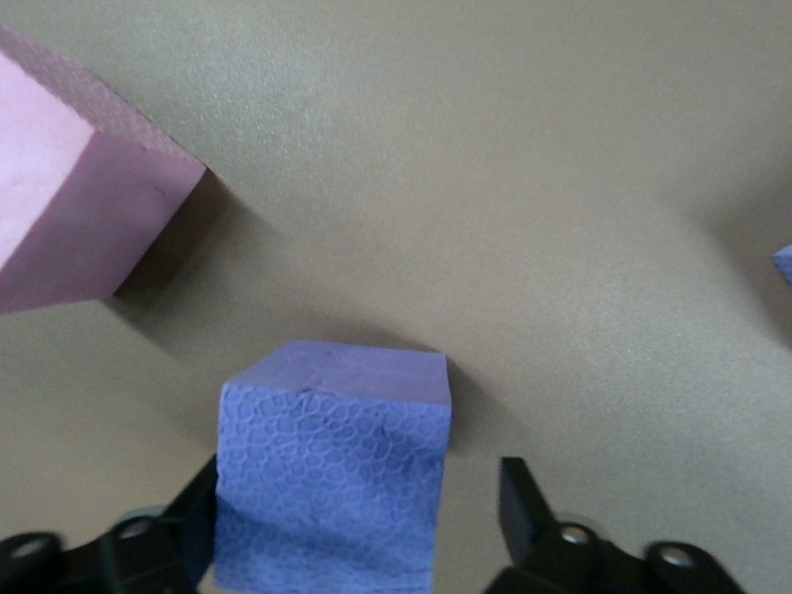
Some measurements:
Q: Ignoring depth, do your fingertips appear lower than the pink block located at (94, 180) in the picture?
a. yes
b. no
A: a
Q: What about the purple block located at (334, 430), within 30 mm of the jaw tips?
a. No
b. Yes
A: a
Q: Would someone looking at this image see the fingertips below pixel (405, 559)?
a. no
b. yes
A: a
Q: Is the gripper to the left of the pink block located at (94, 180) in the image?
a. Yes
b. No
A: b
